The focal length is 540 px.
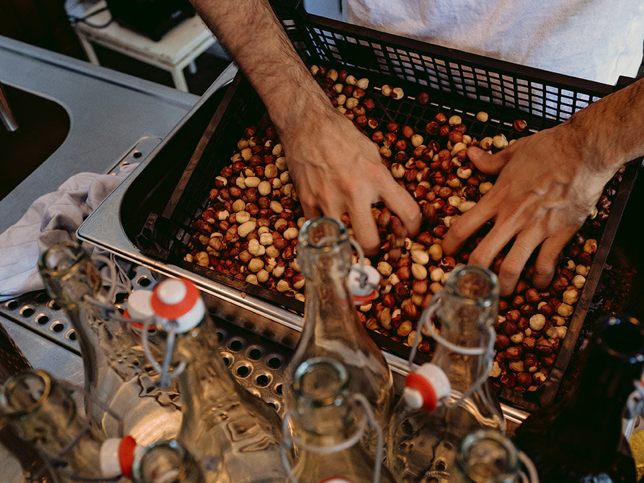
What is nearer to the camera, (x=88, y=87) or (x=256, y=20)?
(x=256, y=20)

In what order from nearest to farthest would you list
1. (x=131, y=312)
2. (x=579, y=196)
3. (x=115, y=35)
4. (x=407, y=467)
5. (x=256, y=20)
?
1. (x=131, y=312)
2. (x=407, y=467)
3. (x=579, y=196)
4. (x=256, y=20)
5. (x=115, y=35)

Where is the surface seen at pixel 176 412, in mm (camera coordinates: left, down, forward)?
(169, 200, 628)

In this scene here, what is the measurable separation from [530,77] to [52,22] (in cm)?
239

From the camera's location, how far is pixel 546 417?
501mm

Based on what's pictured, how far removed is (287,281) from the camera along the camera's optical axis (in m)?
0.89

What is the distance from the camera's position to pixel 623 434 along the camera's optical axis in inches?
18.9

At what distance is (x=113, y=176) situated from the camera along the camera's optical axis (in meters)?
1.06

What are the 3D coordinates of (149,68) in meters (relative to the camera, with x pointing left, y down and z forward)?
(0.91, -0.91, 2.85)

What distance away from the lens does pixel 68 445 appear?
419 millimetres

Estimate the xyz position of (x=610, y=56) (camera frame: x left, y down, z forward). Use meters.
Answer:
(-0.61, -0.39, 1.14)

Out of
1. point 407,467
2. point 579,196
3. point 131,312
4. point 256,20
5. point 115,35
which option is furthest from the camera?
point 115,35

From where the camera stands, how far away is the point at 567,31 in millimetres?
1094

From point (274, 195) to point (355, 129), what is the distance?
0.20 m

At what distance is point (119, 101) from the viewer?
1.30 meters

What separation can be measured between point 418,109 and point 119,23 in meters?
1.87

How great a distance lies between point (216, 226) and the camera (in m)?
0.98

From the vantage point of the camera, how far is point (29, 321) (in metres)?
0.91

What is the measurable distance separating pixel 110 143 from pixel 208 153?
1.27 feet

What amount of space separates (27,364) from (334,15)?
119 centimetres

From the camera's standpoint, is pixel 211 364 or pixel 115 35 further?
pixel 115 35

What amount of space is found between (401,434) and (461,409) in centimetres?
8

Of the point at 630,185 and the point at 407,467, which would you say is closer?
the point at 407,467
